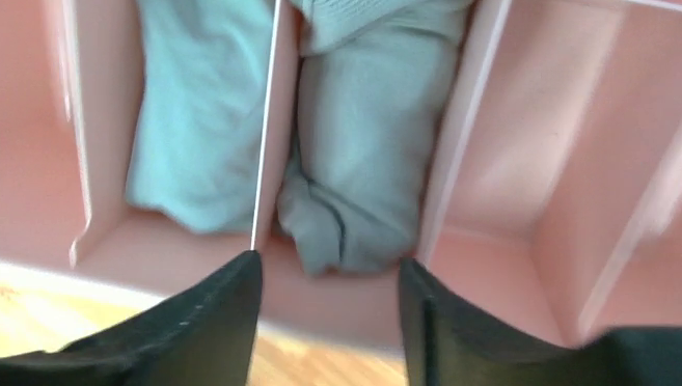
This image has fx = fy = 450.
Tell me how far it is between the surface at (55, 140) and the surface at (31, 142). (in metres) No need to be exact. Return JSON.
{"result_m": 0.01}
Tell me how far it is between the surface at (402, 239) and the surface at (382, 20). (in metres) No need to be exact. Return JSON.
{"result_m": 0.08}
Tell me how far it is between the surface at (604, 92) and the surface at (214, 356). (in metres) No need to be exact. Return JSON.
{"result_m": 0.17}
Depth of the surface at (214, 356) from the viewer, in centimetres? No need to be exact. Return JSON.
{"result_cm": 10}
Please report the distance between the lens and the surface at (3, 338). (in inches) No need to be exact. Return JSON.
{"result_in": 11}
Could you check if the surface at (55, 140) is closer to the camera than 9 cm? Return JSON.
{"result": false}
